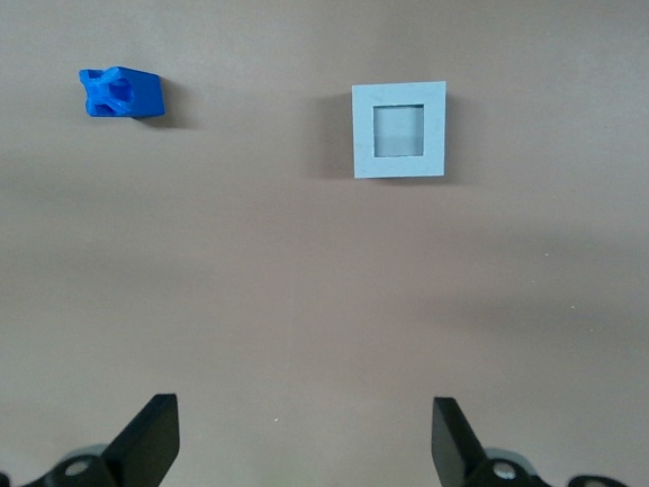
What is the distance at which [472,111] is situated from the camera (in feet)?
1.589

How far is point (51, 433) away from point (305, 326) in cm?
43.4

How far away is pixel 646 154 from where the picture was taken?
475mm

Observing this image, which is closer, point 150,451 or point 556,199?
point 150,451

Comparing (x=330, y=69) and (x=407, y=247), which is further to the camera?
(x=407, y=247)

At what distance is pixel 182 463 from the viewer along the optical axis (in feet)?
2.129

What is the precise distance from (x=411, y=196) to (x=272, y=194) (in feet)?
0.548

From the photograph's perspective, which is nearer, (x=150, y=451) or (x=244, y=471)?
(x=150, y=451)

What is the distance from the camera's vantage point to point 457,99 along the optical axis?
483 mm

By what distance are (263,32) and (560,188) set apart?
385 mm

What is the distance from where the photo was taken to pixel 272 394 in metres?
0.602

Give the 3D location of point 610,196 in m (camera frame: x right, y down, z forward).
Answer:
(0.334, -0.055, 0.491)

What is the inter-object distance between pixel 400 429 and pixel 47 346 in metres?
0.510

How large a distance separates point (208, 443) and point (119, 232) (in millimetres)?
329

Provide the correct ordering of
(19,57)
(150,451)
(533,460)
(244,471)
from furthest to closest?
(244,471) → (533,460) → (19,57) → (150,451)

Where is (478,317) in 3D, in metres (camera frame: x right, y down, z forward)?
(0.196, 0.094, 0.543)

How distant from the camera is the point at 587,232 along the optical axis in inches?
19.84

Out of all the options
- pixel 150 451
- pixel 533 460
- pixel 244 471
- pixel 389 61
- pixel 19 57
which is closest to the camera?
pixel 150 451

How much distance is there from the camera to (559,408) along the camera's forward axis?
561mm

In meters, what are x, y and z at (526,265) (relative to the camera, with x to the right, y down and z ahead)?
(0.248, 0.028, 0.521)

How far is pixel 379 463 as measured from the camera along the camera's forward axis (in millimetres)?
614

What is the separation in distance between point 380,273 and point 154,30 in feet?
1.270

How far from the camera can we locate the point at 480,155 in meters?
0.495
